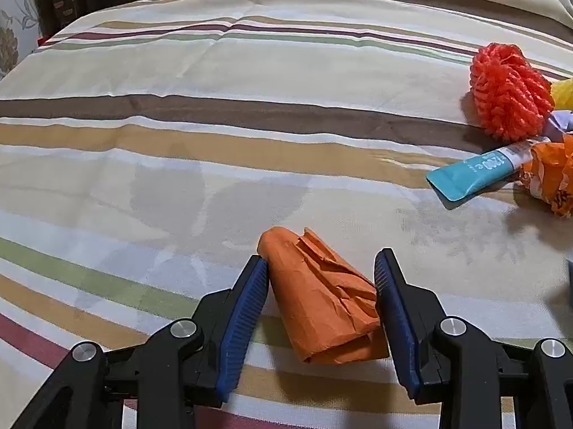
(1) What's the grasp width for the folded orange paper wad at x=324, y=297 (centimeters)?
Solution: 3 cm
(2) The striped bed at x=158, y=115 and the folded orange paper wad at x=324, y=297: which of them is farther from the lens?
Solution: The striped bed
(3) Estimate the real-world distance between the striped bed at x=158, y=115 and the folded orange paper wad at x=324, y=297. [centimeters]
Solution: 17 cm
